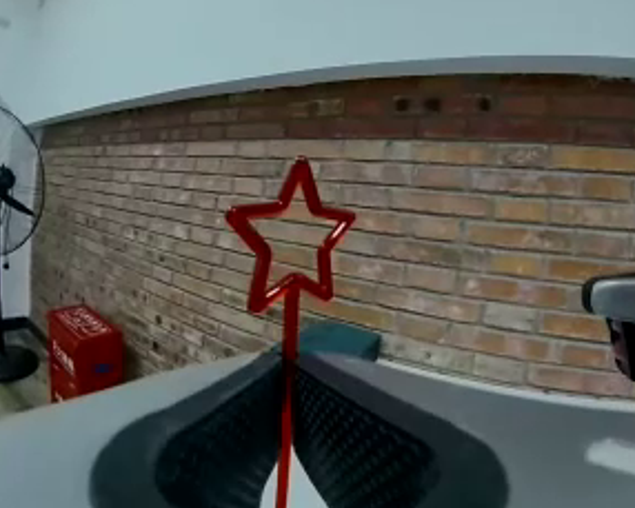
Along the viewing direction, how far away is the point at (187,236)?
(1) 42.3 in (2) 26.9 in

(1) 42.3 in

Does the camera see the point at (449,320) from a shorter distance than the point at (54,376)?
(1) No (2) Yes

(2) Yes

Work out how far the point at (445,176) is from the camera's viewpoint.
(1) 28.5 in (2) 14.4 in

(1) 28.5 in

